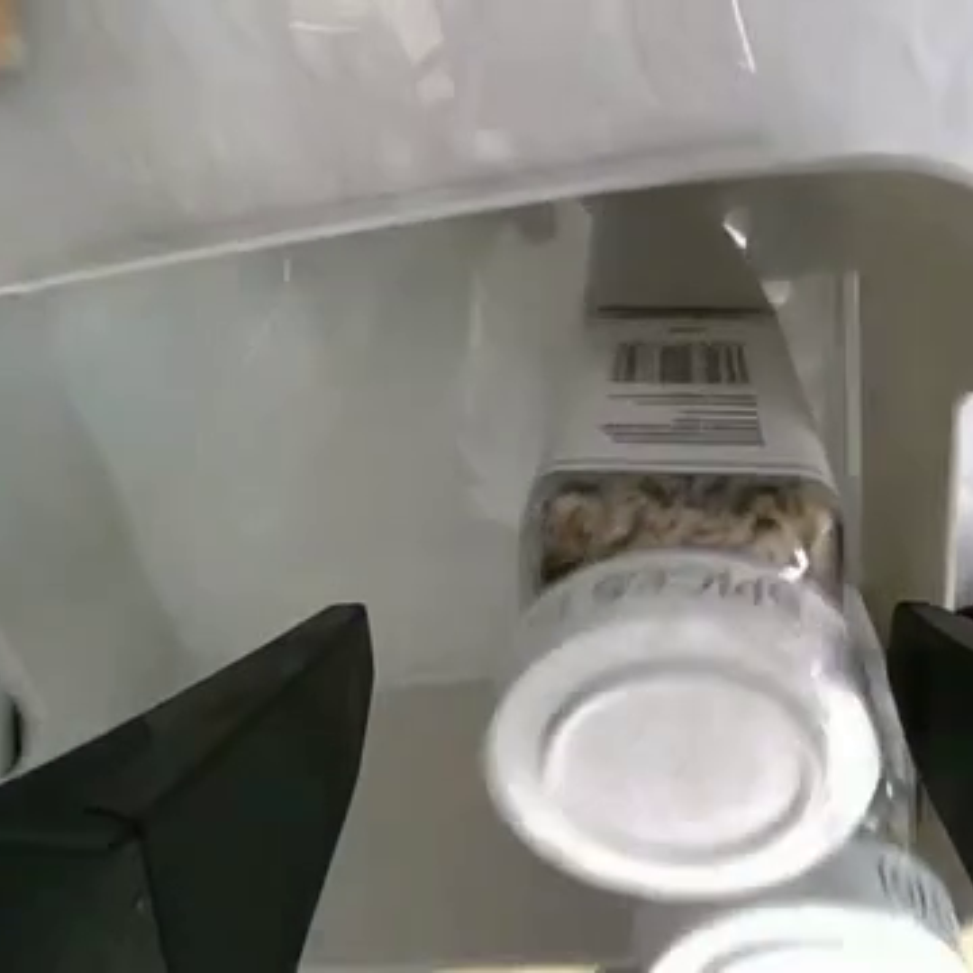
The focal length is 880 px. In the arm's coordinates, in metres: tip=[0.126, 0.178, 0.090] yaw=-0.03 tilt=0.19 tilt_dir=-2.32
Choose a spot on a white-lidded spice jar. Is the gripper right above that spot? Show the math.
White-lidded spice jar: pixel (685, 709)
Going straight down, the gripper lands at: (637, 639)
Error right in the picture ~ 0.006 m
Error up in the picture ~ 0.003 m
Picture right, in the arm's axes = (cos(yaw), sin(yaw)) = (cos(-0.03), sin(-0.03)) = (1.000, -0.030)
Picture up, in the arm's axes = (-sin(yaw), cos(yaw)) = (0.030, 1.000)
Move = error right * picture right + error up * picture up = 0.006 * (1.000, -0.030) + 0.003 * (0.030, 1.000) = (0.006, 0.003) m
Goal = tip + move = (0.126, 0.178) + (0.006, 0.003) = (0.132, 0.181) m
Length of the move = sqrt(0.006**2 + 0.003**2) = 0.007 m
Lined up (within 0.02 m)? 0.007 < 0.02, so yes
